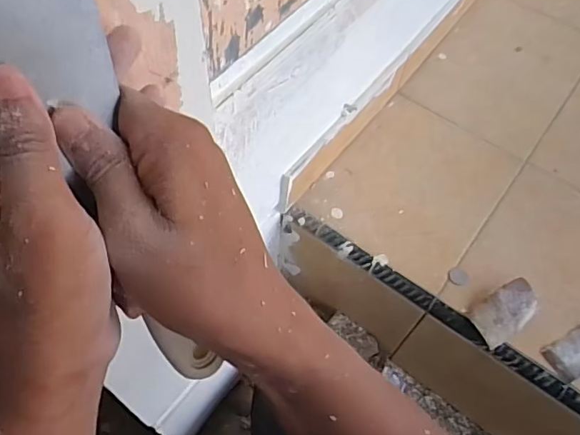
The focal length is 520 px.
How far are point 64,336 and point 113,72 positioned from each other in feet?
0.344

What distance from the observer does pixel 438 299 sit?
0.751 m

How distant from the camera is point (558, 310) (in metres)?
0.762

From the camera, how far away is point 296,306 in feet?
0.720

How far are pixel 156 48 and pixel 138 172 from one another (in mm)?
91

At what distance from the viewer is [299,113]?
0.647 m

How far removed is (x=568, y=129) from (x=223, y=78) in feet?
2.235

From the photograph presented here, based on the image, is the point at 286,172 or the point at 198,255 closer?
the point at 198,255

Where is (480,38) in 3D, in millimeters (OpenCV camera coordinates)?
(367, -345, 1015)

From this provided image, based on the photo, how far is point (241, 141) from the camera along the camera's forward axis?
0.562m

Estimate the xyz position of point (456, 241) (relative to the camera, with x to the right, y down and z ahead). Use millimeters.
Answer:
(255, 37, 802)

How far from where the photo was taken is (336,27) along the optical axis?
0.598 m

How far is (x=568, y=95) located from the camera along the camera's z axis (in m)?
0.946

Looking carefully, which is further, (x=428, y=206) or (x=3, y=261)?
(x=428, y=206)

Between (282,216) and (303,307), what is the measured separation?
606 mm

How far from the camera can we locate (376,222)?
0.817 metres

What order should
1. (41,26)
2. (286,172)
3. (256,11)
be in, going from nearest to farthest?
(41,26)
(256,11)
(286,172)

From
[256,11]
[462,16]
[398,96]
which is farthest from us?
[462,16]

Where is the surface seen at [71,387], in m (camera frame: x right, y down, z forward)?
(-0.080, 0.062, 0.188)

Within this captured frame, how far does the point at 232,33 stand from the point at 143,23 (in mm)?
207

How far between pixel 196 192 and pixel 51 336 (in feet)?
0.232

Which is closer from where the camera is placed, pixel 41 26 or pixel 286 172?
pixel 41 26

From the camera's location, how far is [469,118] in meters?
0.942
